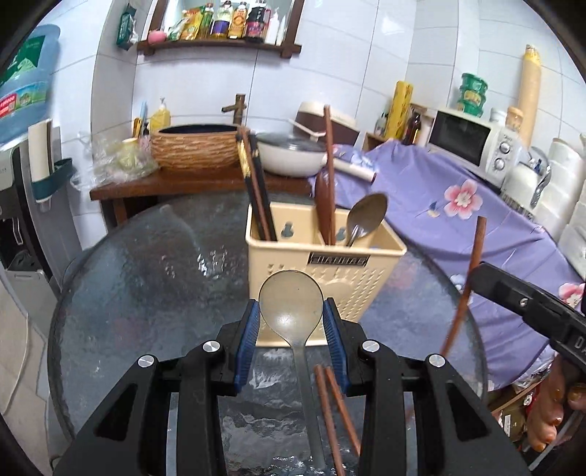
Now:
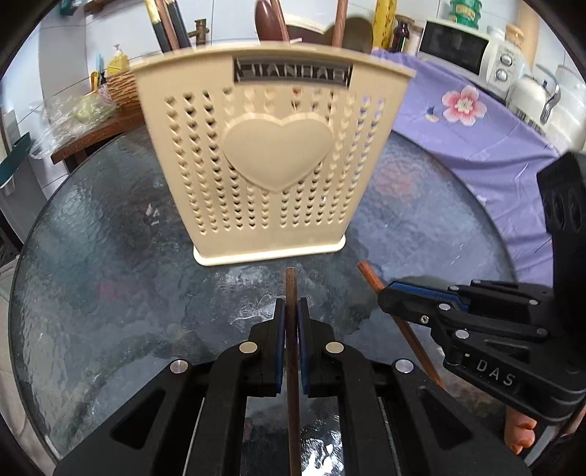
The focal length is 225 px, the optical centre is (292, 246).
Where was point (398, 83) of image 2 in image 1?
[393, 259]
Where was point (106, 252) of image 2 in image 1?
[170, 319]
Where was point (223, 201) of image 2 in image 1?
hidden
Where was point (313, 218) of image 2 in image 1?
hidden
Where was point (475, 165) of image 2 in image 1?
[467, 257]
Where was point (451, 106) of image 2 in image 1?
[451, 200]
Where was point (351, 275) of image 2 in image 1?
hidden
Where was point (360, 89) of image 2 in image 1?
[371, 266]
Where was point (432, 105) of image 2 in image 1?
[435, 200]
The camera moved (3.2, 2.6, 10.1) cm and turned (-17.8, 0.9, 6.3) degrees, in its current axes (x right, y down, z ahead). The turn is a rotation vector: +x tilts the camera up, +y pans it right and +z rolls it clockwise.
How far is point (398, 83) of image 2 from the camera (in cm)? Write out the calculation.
Same point in image 1: (393, 259)
Lens distortion: too large to triangulate
Depth by eye ≈ 8.2 cm
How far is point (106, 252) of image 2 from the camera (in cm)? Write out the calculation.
Same point in image 1: (170, 319)
Lens distortion: too large to triangulate
Depth by eye ≈ 17.4 cm
